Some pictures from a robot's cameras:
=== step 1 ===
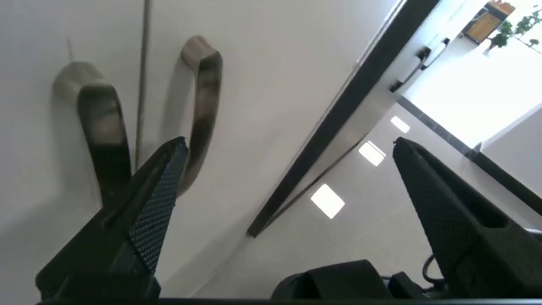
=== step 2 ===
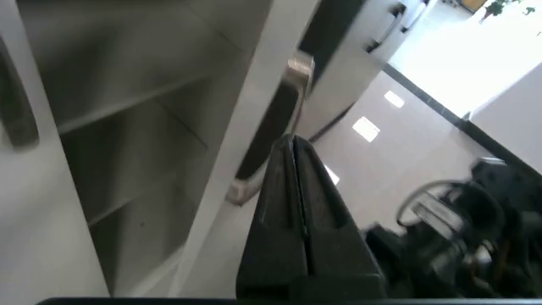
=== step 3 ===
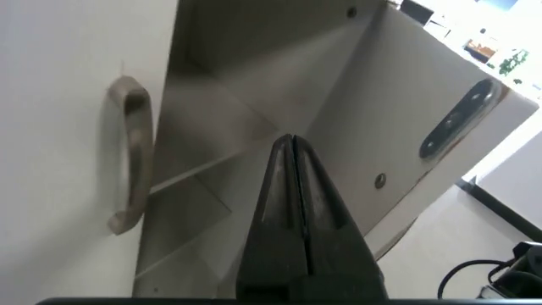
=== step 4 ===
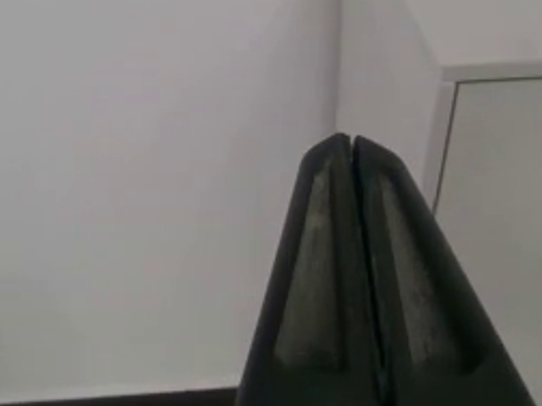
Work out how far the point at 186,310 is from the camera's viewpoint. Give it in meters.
0.632

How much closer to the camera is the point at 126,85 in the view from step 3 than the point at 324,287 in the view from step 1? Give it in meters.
0.128

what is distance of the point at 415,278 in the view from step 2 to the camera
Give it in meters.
0.289

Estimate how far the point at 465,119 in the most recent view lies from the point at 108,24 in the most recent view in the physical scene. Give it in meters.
0.248

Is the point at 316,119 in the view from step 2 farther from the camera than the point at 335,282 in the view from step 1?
Yes

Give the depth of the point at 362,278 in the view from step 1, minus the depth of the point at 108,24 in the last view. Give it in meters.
-0.175

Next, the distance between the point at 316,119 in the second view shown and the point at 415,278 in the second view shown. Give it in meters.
0.581

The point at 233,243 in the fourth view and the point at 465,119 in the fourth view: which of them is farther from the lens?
point at 233,243 in the fourth view

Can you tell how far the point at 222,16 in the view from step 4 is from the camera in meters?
0.442

